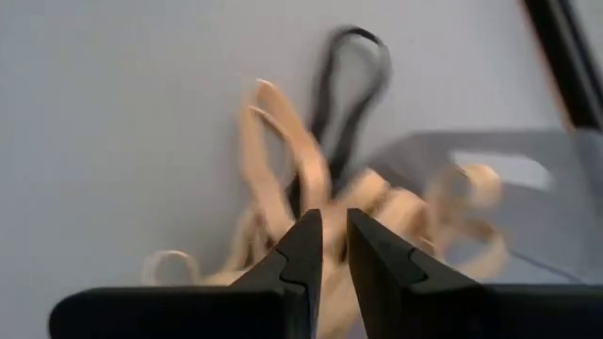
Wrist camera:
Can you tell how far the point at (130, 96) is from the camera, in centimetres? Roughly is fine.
22
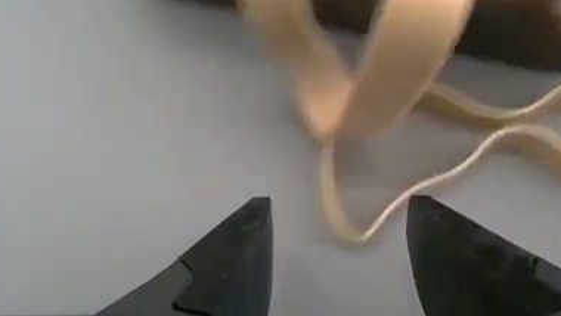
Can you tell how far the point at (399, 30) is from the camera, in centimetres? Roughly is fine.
10
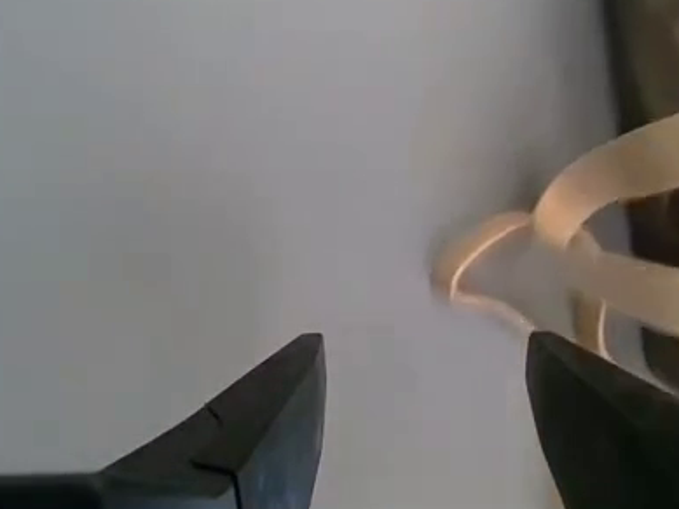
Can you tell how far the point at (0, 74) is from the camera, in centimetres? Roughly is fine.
15
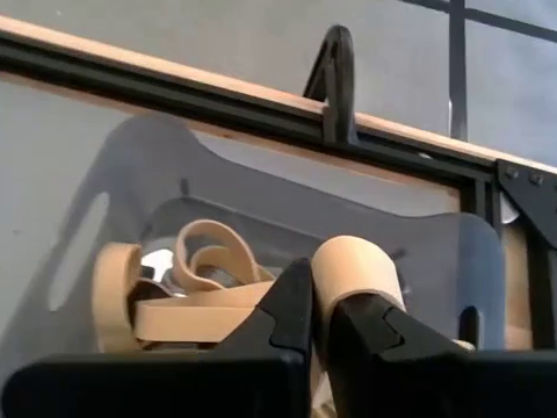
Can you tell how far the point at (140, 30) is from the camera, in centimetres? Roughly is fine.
135
